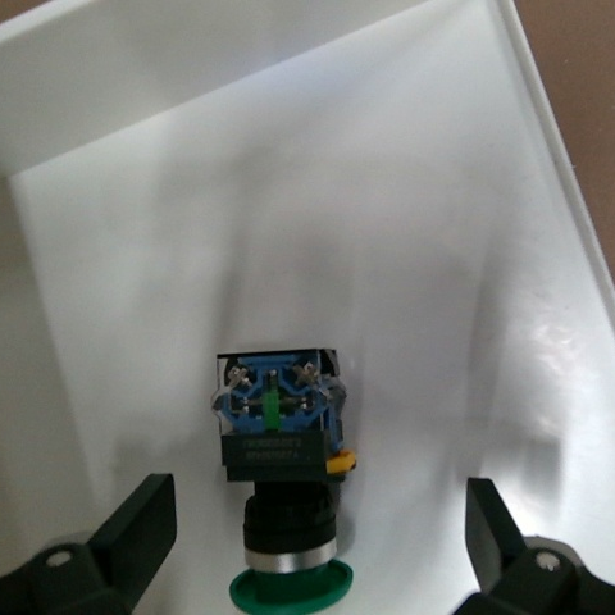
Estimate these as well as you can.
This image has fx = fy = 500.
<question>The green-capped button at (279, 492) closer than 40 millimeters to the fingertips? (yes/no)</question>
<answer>Yes</answer>
